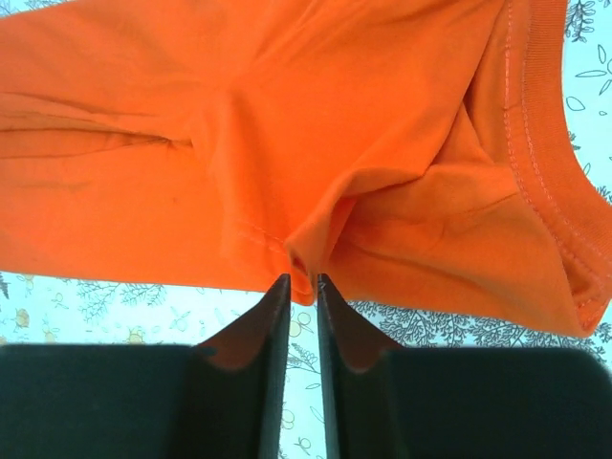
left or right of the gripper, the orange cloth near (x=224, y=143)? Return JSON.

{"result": "left"}

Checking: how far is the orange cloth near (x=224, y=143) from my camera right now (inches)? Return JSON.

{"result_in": 8.2}

